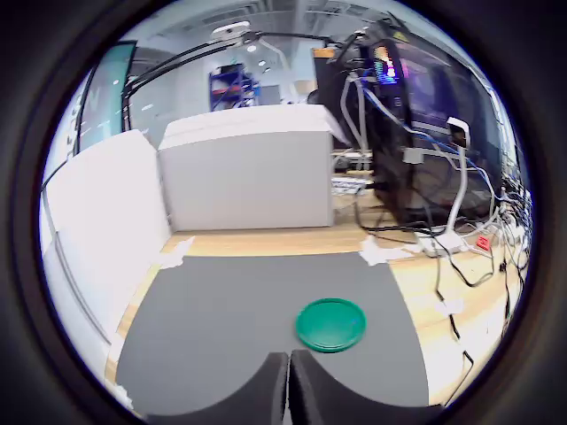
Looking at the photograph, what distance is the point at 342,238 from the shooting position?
45.3cm

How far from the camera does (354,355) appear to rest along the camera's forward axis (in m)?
0.23

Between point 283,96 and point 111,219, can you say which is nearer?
point 111,219

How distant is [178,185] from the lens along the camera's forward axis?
46.5 cm

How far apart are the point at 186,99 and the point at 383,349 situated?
484.5 cm

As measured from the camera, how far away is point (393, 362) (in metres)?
0.20

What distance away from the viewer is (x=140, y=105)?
9.827 feet

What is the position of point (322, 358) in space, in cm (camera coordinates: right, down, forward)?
(3.9, 15.1, 22.9)

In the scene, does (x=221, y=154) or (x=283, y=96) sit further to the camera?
(x=283, y=96)

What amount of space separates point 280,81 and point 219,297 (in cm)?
481.7

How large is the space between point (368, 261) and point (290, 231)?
0.566 feet

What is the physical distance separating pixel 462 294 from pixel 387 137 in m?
0.35

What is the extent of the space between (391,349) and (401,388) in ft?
0.23

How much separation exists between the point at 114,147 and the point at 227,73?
3614mm

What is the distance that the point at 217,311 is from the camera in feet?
1.00

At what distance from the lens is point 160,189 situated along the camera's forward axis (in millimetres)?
462

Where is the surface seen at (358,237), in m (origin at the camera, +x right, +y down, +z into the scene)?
(0.132, 0.033, 0.449)

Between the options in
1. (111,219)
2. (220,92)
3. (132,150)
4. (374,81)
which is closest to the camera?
(111,219)

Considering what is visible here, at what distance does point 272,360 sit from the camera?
67 mm

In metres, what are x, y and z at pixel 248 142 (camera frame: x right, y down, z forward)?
(-0.066, -0.134, 0.421)

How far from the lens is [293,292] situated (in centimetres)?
33.4

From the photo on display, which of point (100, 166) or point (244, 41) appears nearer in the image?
point (100, 166)

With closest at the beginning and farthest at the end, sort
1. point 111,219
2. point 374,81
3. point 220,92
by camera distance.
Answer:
point 111,219 < point 374,81 < point 220,92
